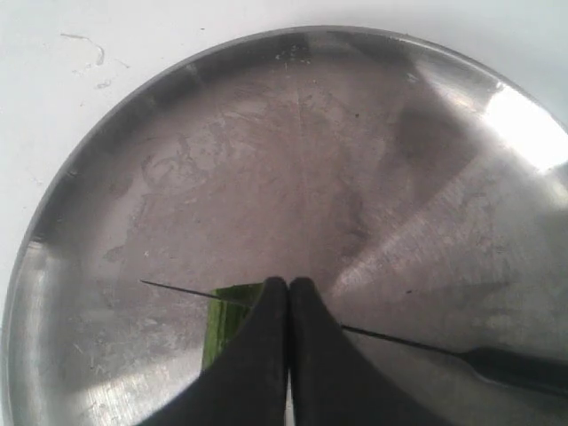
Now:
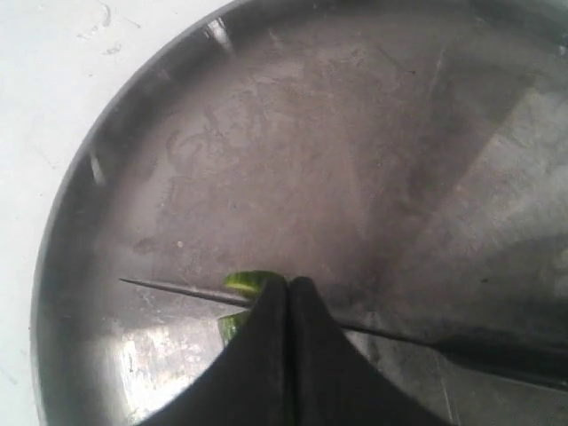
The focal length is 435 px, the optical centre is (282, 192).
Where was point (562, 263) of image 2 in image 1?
[475, 278]
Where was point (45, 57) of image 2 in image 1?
[42, 87]
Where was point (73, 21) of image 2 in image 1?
[69, 58]
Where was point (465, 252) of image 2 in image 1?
[394, 267]
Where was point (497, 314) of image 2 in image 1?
[420, 322]
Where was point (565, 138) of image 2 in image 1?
[479, 174]
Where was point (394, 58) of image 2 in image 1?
[341, 102]
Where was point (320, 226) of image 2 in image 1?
[272, 241]
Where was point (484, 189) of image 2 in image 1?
[412, 214]
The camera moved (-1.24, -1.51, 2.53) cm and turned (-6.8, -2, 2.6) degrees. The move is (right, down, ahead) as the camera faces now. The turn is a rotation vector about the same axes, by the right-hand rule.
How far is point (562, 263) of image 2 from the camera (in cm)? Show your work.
Match in image 1: (475, 278)
Lens distortion: small
Corrected for the turn = (475, 278) rotated by (6.8, 2, -2.6) degrees = (493, 217)
Shift in x = 493 - 562 = -69 px
Pixels from centre = 493 - 282 = 211 px
Depth = (focal length × move right - pixels from centre × move ahead) / shift = (435 × (-1.24) - 211 × 2.53) / (-69) = (-539.4 - 533.83) / (-69) = -1073.23 / (-69) = 15.6 cm
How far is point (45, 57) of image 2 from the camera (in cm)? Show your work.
Match in image 1: (42, 87)
Lens distortion: small
Corrected for the turn = (42, 87) rotated by (6.8, 2, -2.6) degrees = (48, 44)
Shift in y = 44 - 57 = -13 px
Pixels from centre = 44 - 192 = -148 px
Depth = (focal length × move down - pixels from centre × move ahead) / shift = (435 × (-1.51) - (-148) × 2.53) / (-13) = (-656.85 - (-374.44)) / (-13) = -282.41 / (-13) = 21.7 cm
